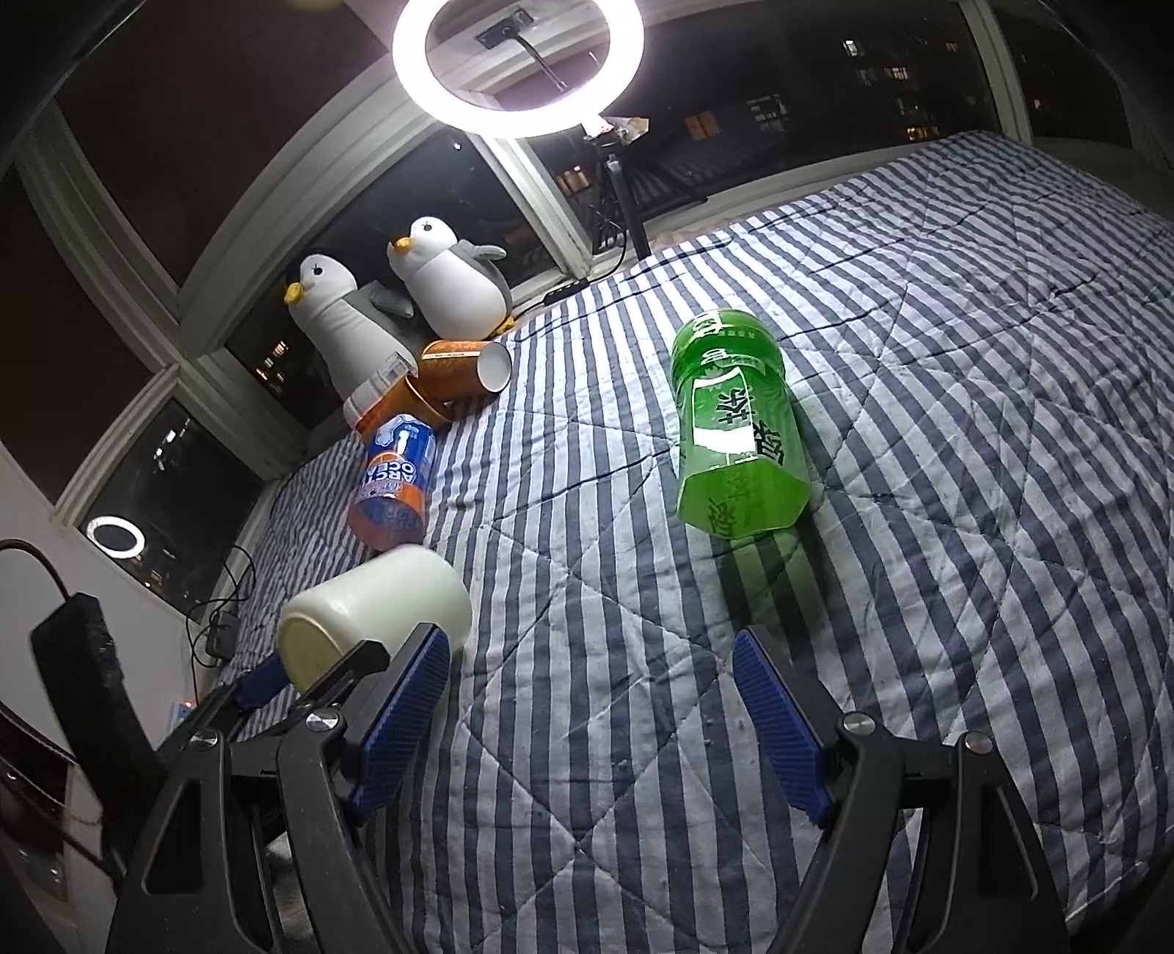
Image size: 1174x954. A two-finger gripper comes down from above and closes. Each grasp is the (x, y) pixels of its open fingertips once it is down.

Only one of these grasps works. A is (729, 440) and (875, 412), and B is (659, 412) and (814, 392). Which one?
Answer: B

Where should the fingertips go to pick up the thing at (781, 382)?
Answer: [[664, 430], [809, 396]]

